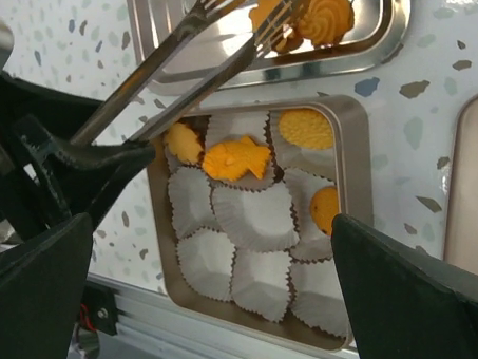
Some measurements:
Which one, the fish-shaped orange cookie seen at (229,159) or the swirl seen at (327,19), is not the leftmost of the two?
the swirl
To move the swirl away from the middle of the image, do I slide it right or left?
right
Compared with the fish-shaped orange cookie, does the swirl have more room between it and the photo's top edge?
no
